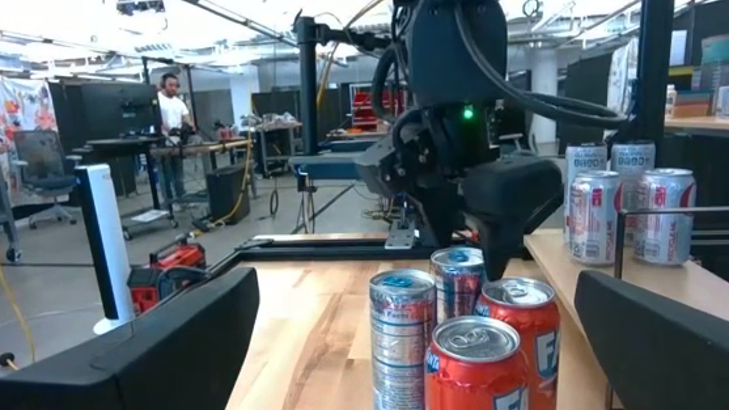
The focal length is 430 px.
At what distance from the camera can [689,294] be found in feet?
1.505

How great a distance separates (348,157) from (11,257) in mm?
3859

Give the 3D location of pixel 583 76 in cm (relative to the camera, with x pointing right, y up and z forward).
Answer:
(208.8, 122.5, 396.8)

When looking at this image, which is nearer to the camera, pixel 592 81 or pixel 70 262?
pixel 70 262

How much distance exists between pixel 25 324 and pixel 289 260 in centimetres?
253.2

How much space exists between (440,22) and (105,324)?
2796 mm

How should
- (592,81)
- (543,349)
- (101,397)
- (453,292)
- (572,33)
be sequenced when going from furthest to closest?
1. (572,33)
2. (592,81)
3. (453,292)
4. (543,349)
5. (101,397)

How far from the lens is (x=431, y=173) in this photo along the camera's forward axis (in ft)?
1.095

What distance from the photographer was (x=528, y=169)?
0.907ft

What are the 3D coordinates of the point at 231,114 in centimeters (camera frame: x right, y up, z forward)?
(-162.8, 110.3, 526.7)

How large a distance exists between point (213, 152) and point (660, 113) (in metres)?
4.820

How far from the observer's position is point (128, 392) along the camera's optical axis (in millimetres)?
60

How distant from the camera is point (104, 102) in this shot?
4063 millimetres

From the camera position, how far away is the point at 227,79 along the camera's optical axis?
17.350 feet

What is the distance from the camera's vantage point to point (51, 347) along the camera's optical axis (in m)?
2.226

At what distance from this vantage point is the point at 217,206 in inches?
176.51

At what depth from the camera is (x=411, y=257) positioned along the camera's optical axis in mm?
778

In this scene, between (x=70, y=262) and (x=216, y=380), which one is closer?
(x=216, y=380)

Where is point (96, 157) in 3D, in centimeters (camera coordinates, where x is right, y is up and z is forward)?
(-238.3, 41.8, 384.2)

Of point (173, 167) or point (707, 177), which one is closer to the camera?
point (707, 177)

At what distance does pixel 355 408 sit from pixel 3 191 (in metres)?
4.419

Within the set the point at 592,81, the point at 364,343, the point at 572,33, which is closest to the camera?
the point at 364,343

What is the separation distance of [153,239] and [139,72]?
8.204 ft
